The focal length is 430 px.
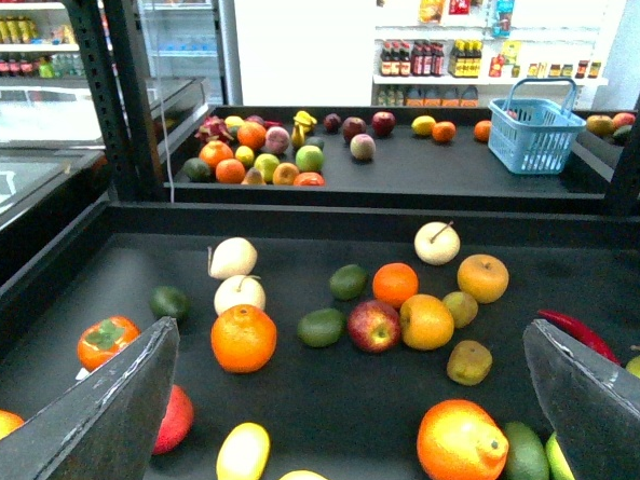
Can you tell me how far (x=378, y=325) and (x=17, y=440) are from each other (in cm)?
62.8

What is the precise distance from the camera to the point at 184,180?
131.1 cm

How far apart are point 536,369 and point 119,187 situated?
103.4 centimetres

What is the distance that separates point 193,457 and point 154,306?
27.1 cm

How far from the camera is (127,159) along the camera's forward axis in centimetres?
95.2

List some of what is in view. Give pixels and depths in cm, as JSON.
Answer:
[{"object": "red fruit", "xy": [174, 419], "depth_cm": 51.9}, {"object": "black shelf", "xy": [346, 411], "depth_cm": 59.6}, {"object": "lemon", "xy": [243, 456], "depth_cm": 49.1}]

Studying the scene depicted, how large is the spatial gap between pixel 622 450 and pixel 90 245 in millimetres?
994

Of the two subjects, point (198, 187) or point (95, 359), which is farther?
point (198, 187)

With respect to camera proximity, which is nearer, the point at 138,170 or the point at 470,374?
the point at 470,374

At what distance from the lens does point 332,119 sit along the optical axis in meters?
1.907

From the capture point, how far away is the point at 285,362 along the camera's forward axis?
669mm

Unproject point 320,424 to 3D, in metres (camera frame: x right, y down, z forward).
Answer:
(0.000, 0.249, 0.579)

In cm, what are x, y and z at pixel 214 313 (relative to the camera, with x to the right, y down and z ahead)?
(-18.9, 13.1, 76.8)

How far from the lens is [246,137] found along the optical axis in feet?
5.271

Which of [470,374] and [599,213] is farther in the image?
[599,213]

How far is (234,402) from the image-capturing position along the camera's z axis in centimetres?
60.7

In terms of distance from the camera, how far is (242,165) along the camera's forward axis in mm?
1353

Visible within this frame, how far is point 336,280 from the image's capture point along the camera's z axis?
793mm
